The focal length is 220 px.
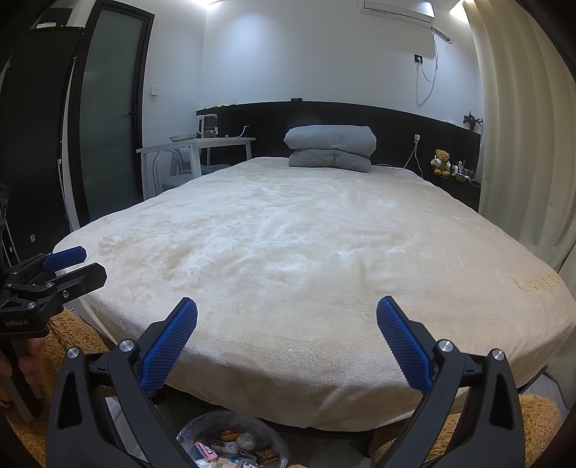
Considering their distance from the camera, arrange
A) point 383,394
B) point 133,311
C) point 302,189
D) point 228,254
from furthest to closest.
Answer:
point 302,189 > point 228,254 > point 133,311 > point 383,394

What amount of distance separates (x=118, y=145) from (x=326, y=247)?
169.0 centimetres

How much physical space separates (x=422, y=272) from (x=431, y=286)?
0.04m

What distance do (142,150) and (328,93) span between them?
5.557 feet

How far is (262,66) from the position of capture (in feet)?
5.68

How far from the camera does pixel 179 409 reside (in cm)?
46.0

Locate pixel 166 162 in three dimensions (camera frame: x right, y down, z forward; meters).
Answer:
(-1.033, -0.665, 1.651)

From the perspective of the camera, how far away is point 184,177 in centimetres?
160.3

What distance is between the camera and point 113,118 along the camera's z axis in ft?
3.48

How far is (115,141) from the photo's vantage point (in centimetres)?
115.1

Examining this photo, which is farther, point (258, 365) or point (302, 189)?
point (302, 189)

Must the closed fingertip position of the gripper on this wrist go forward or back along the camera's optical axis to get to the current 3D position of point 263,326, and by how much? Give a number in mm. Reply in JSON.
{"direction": "forward", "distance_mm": 130}

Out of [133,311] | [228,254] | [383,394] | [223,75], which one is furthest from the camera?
[223,75]

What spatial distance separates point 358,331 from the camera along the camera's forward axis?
0.24 meters

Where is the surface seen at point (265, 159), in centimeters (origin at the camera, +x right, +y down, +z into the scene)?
(-16.6, -69.6, 183.9)

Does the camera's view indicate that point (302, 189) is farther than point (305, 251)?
Yes

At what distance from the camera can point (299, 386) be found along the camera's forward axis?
0.22 metres

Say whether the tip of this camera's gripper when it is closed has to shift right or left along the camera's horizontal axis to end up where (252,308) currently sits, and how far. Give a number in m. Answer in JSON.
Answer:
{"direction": "left", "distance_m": 0.045}

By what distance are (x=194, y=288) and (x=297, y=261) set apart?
0.17 m

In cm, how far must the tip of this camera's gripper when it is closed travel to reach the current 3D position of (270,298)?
17.2

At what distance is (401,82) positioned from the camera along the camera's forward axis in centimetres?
151.0

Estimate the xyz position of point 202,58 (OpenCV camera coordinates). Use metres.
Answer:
(-0.938, -2.051, 1.757)

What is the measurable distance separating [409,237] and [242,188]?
0.64 metres

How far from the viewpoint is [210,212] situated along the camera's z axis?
574 millimetres

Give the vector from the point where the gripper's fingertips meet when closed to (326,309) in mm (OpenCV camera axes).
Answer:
(53, 55, 146)

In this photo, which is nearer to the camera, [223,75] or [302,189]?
[302,189]

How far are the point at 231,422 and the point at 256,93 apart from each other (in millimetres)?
2428
